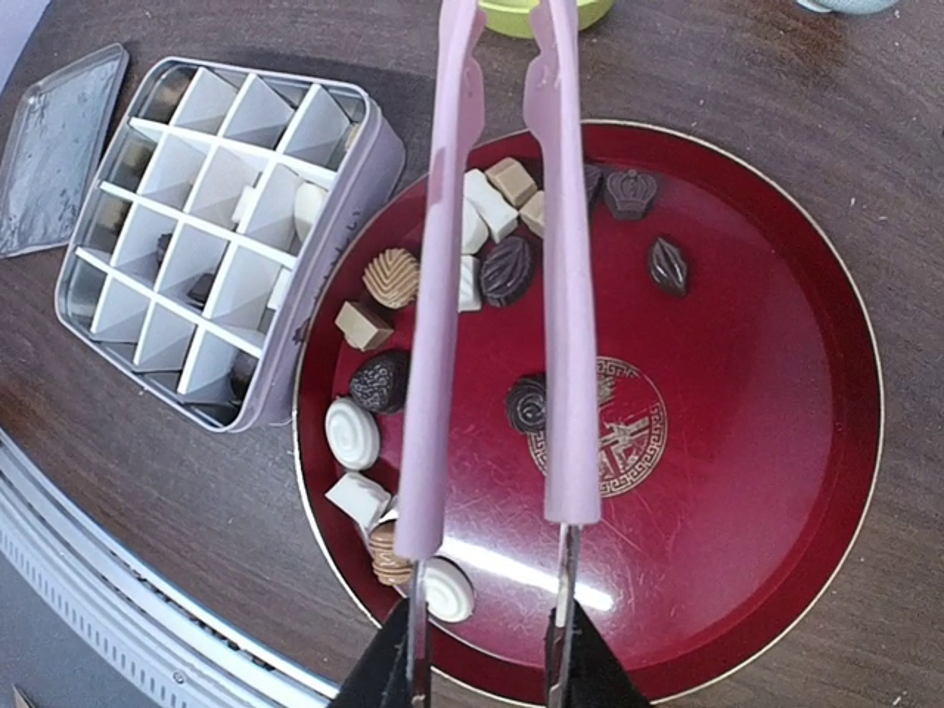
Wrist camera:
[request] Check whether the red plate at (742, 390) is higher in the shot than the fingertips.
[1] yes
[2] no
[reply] [1] yes
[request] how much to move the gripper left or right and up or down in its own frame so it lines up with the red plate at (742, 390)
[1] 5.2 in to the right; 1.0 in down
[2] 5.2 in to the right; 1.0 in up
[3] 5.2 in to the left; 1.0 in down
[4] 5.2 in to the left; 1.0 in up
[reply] [1] 5.2 in to the right; 1.0 in down
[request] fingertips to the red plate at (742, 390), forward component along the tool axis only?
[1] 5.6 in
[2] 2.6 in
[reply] [1] 5.6 in
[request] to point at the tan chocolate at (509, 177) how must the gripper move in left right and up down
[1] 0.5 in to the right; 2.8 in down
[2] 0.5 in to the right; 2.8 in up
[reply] [2] 0.5 in to the right; 2.8 in up
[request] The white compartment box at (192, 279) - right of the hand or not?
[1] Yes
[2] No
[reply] [2] No
